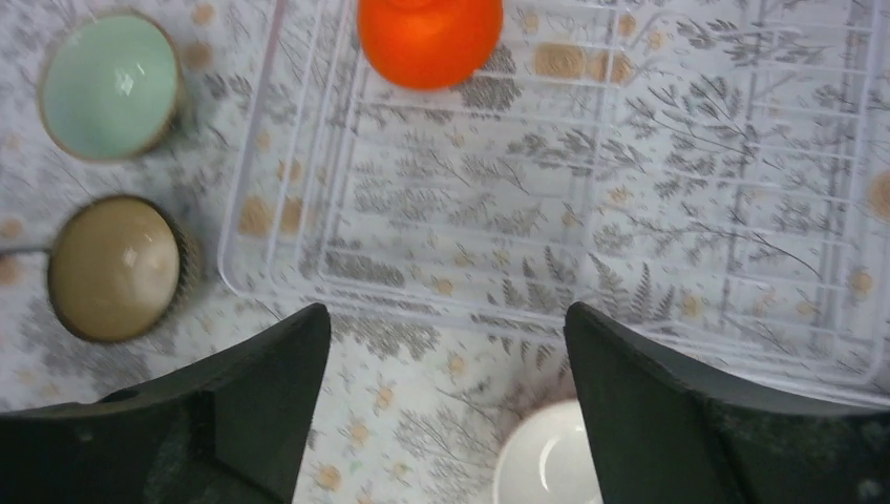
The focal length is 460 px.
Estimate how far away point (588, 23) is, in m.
0.36
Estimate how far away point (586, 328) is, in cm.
12.9
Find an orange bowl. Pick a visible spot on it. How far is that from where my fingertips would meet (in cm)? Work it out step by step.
Where the fingertips would meet: pixel (446, 313), depth: about 14.9 cm
Orange bowl: pixel (430, 36), depth: about 30.6 cm
Forward = object depth - fingertip depth = 30.6 - 14.9 = 15.7 cm
Right of the fingertips: about -1.2 cm
Down from the fingertips: about -16.8 cm
Total distance = sqrt(forward^2 + right^2 + down^2) = sqrt(15.7^2 + (-1.2)^2 + (-16.8)^2) = 23.0 cm
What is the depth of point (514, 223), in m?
0.35
